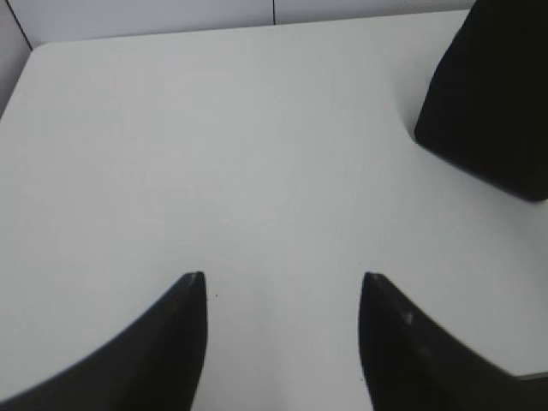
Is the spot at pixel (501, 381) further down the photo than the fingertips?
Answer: yes
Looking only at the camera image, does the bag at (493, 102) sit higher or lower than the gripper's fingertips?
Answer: higher
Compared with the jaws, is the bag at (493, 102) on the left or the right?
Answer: right
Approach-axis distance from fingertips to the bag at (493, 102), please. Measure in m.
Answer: 0.328 meters
